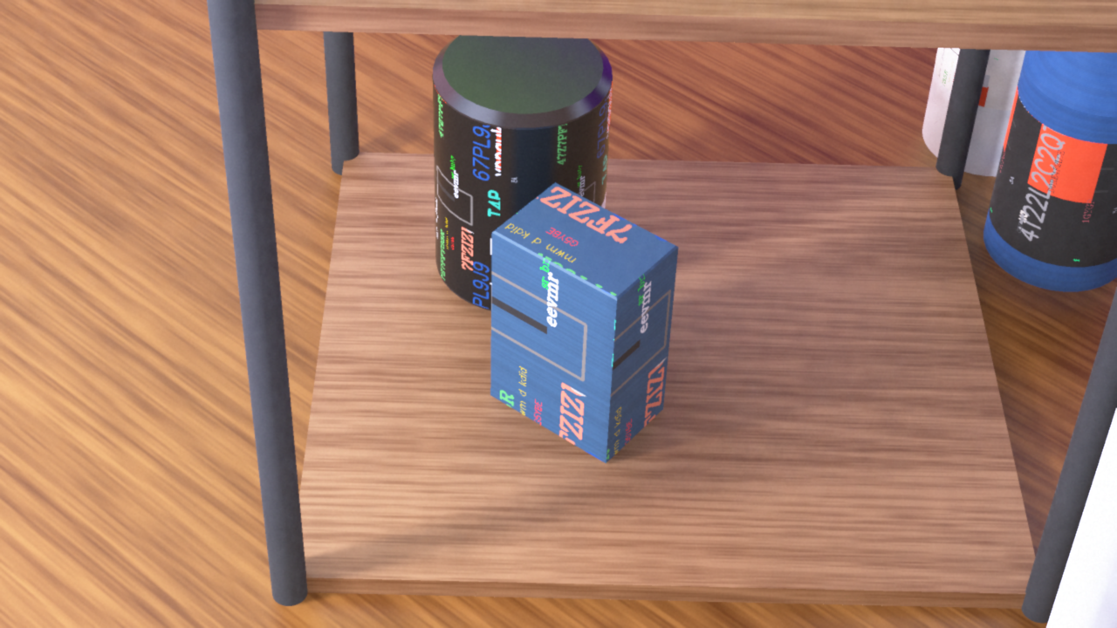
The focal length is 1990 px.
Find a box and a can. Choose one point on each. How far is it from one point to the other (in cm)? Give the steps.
Box: at (580, 320), depth ≈ 76.2 cm
Can: at (511, 140), depth ≈ 79.5 cm
Gap across the image ≈ 7.7 cm
Depth gap = 79.5 − 76.2 = 3.3 cm
Straight-line distance = √(gap across the image² + depth gap²) = √(7.7² + 3.3²) = 8.4 cm
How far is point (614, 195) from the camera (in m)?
0.927
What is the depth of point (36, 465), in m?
0.806
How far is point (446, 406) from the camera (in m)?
0.824
